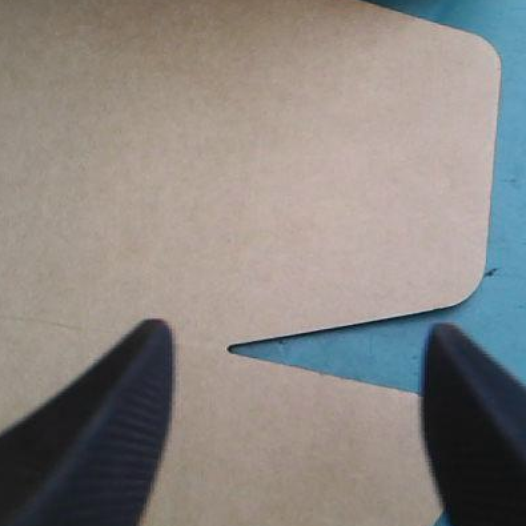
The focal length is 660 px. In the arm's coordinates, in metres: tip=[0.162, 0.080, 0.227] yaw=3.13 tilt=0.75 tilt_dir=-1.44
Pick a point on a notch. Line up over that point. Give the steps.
Notch: at (332, 353)
Going straight down, the gripper lands at: (335, 413)
Error right in the picture ≈ -0.001 m
Error up in the picture ≈ 0.022 m
Picture right, in the arm's axes = (cos(yaw), sin(yaw)) = (cos(3.13), sin(3.13)) = (-1.000, 0.012)
Picture up, in the arm's axes = (-sin(yaw), cos(yaw)) = (-0.012, -1.000)
Move = error right * picture right + error up * picture up = -0.001 * (-1.000, 0.012) + 0.022 * (-0.012, -1.000) = (0.001, -0.022) m
Target = tip + move = (0.162, 0.080) + (0.001, -0.022) = (0.163, 0.058) m
Distance to move = sqrt(0.001^2 + (-0.022)^2) = 0.022 m
Lined up before moving (within 0.02 m)? 0.022 >= 0.02, so no
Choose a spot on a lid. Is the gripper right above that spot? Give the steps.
Lid: at (131, 147)
Going straight down, the gripper lands at: (335, 413)
Error right in the picture ≈ -0.091 m
Error up in the picture ≈ 0.112 m
Picture right, in the arm's axes = (cos(yaw), sin(yaw)) = (cos(3.13), sin(3.13)) = (-1.000, 0.012)
Picture up, in the arm's axes = (-sin(yaw), cos(yaw)) = (-0.012, -1.000)
Move = error right * picture right + error up * picture up = -0.091 * (-1.000, 0.012) + 0.112 * (-0.012, -1.000) = (0.090, -0.113) m
Target = tip + move = (0.162, 0.080) + (0.090, -0.113) = (0.252, -0.033) m
Distance to move = sqrt(0.090^2 + (-0.113)^2) = 0.144 m
Lined up (within 0.02 m)? 0.144 >= 0.02, so no
